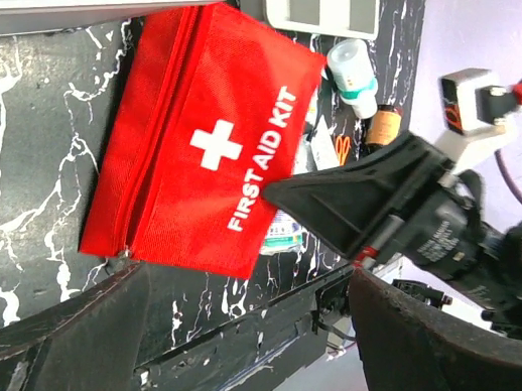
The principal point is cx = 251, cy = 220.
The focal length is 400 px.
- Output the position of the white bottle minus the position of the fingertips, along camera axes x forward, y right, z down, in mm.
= (297, 113, -199)
